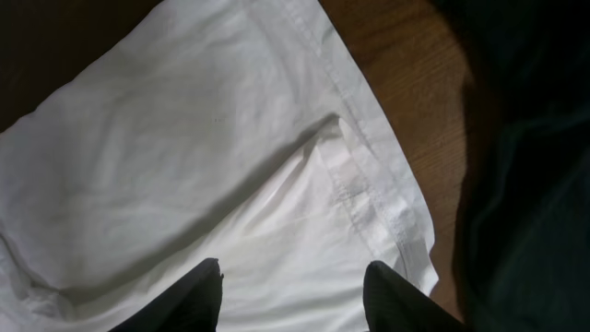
Does the gap between the lens and the white cloth located at <184, 158> exceed 10 centimetres? Write 1 for yes and 0 for no.

1

If I drew a straight line from the surface at <104, 273> to the surface at <90, 184>, how long would it be? Round it.

8 centimetres

